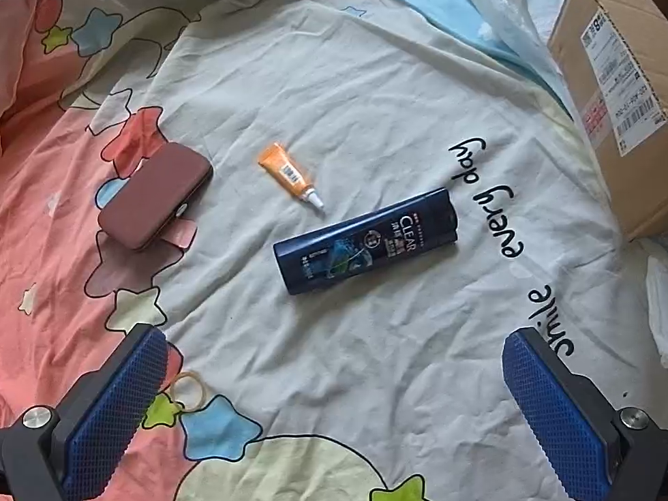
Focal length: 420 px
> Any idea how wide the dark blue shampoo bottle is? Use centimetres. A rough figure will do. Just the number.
4
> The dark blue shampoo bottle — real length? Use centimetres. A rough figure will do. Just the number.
13
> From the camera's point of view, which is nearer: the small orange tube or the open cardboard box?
open cardboard box
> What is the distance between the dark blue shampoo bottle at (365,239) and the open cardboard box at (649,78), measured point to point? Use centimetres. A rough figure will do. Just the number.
21
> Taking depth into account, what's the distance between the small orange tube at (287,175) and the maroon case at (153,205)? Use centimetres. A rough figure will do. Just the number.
12
